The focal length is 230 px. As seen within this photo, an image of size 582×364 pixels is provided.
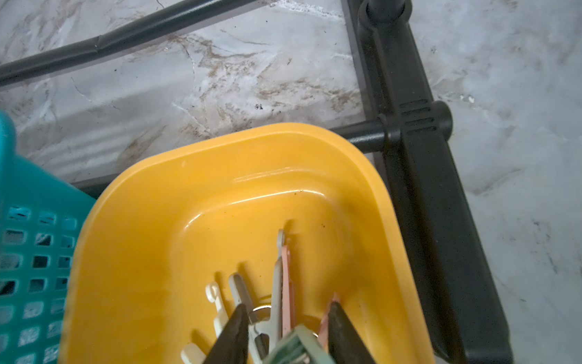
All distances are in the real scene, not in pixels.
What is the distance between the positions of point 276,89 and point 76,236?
0.171 m

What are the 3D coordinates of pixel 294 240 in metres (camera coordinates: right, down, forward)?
(0.002, 0.037, 0.158)

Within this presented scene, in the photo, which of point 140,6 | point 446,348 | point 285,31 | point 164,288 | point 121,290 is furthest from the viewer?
point 140,6

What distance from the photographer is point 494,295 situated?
4.03 inches

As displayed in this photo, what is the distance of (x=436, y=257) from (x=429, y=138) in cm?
5.7

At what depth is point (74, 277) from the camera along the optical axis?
0.116m

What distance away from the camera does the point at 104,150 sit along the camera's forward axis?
22.9 centimetres

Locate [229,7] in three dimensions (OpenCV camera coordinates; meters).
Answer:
(-0.058, -0.154, 0.219)

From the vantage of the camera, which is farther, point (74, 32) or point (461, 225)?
point (74, 32)

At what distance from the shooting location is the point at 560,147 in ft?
0.470

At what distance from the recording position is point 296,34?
0.214 meters

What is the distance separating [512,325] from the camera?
0.417ft

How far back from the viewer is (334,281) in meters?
0.146

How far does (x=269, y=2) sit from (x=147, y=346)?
0.938 feet

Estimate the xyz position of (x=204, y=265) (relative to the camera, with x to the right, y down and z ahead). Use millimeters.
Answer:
(-63, 57, 167)

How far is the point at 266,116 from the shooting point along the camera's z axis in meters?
0.198

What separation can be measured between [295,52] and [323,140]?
0.447 ft

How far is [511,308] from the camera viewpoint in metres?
0.129

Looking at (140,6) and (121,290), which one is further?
(140,6)

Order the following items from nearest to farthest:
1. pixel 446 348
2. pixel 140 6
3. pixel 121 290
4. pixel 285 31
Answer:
pixel 446 348 < pixel 121 290 < pixel 285 31 < pixel 140 6

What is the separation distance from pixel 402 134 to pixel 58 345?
0.207 m

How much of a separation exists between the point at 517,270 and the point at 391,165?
0.089 meters

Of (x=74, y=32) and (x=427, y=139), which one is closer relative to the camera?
(x=427, y=139)
